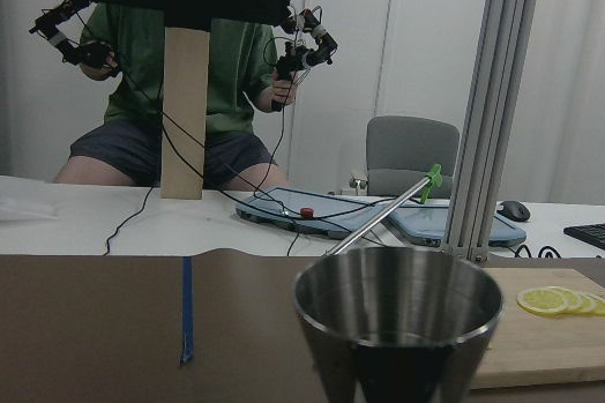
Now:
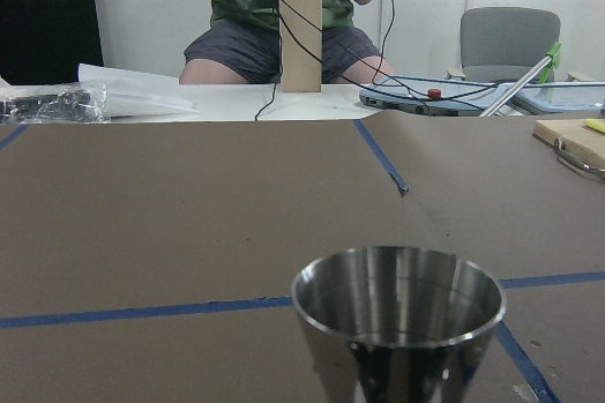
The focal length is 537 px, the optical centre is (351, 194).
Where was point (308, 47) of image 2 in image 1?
[188, 159]
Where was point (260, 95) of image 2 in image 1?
[134, 200]
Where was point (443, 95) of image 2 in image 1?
[316, 214]
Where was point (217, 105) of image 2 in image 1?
[82, 212]
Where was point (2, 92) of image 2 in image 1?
out of view
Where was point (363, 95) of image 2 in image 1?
[238, 208]
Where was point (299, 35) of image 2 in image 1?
[180, 147]
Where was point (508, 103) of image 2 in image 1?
[383, 222]
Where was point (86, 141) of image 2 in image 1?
out of view
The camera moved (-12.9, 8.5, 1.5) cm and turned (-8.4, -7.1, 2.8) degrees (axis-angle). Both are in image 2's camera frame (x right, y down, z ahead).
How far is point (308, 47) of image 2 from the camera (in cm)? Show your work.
Match in image 1: (188, 159)
Lens distortion: small
With the camera's turn undone = (188, 159) rotated by (8.4, 7.1, -2.8) degrees = (253, 87)
Parallax in x = 253 - 308 = -55 px
Pixels from centre = 253 - 351 = -98 px
Depth = (focal length * move right - pixels from centre * move ahead) / parallax = (537 * (-12.9) - (-98) * 1.5) / (-55) = (-6927.3 - (-147)) / (-55) = -6780.3 / (-55) = 123.3 cm
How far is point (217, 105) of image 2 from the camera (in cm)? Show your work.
Match in image 1: (82, 212)
Lens distortion: small
With the camera's turn undone = (82, 212) rotated by (8.4, 7.1, -2.8) degrees = (159, 145)
Parallax in x = 159 - 217 = -58 px
Pixels from centre = 159 - 351 = -192 px
Depth = (focal length * move right - pixels from centre * move ahead) / parallax = (537 * (-12.9) - (-192) * 1.5) / (-58) = (-6927.3 - (-288)) / (-58) = -6639.3 / (-58) = 114.5 cm
